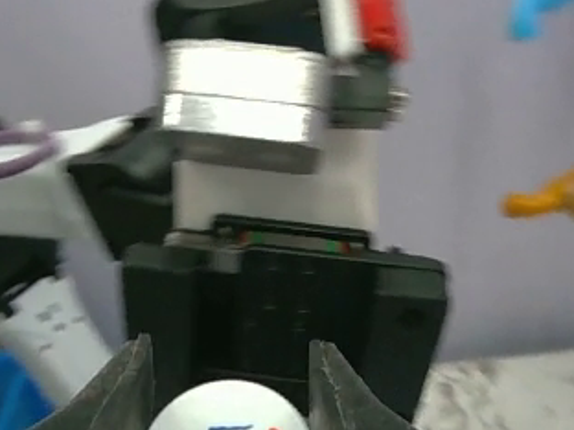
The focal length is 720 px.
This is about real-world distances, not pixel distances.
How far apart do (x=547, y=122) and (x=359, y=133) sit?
1.862 feet

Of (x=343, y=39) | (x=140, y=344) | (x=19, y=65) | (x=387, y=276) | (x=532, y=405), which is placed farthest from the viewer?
(x=532, y=405)

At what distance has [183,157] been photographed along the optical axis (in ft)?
0.611

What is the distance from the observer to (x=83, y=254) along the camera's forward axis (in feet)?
2.713

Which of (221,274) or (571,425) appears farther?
(571,425)

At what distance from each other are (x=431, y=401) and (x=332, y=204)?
634mm

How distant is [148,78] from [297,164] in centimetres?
56.1

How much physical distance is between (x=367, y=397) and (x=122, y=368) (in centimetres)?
4.3

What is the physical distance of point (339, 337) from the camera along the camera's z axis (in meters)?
0.219

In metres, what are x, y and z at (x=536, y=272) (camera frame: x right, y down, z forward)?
(0.277, 0.065, 0.806)

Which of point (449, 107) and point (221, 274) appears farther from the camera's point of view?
point (449, 107)

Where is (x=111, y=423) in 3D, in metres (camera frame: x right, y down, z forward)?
(-0.025, 0.029, 0.099)

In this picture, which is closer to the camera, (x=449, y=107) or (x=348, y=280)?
(x=348, y=280)

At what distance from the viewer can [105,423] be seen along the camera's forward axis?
9.7 centimetres

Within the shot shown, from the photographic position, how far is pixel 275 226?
21.6 centimetres

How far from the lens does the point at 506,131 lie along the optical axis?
0.724m

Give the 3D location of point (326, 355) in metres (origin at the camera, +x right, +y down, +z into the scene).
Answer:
(0.007, 0.026, 0.130)

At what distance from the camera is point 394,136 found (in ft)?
2.401

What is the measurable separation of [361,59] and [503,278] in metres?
0.677

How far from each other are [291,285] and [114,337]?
0.720m

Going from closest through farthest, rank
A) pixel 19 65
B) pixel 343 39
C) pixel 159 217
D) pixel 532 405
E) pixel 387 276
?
pixel 343 39 < pixel 387 276 < pixel 159 217 < pixel 19 65 < pixel 532 405

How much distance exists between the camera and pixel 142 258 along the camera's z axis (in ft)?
0.668

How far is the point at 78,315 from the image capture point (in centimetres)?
55.7
